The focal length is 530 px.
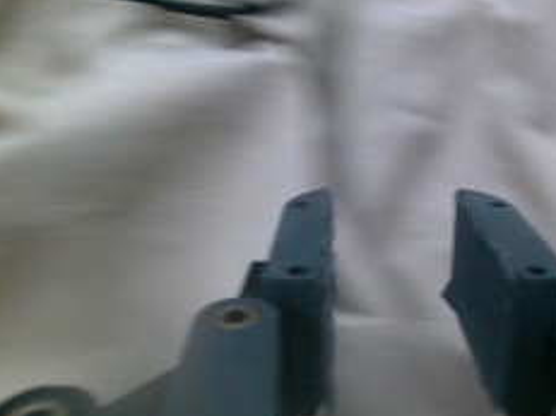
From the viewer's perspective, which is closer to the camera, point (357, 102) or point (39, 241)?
point (39, 241)

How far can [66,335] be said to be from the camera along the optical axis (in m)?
0.176

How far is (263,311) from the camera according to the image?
0.072m

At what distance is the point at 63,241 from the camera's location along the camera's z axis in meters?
0.186

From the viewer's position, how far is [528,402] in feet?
0.245

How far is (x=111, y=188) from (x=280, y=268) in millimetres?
127

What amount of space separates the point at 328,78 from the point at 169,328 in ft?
0.395

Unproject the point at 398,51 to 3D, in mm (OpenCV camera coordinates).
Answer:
(53, -69, 226)

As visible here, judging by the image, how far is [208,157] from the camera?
0.657 ft

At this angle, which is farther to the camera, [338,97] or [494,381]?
[338,97]

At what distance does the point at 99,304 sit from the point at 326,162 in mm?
93

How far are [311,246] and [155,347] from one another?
0.099 meters

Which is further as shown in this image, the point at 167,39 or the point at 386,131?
the point at 167,39

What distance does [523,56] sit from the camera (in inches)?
8.80

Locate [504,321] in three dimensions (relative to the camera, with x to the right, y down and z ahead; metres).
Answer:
(0.034, 0.017, 0.074)

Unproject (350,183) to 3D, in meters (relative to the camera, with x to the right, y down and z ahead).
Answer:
(0.027, -0.009, 0.193)

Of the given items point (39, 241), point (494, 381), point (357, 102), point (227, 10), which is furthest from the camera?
point (227, 10)

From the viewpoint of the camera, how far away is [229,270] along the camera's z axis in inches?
7.04

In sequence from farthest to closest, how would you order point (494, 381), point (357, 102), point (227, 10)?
point (227, 10) → point (357, 102) → point (494, 381)

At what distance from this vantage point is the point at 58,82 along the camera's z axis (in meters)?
0.223

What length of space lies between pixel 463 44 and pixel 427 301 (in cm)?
12.8

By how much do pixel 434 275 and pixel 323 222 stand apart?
0.089 metres

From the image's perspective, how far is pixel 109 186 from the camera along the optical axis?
19.2 cm
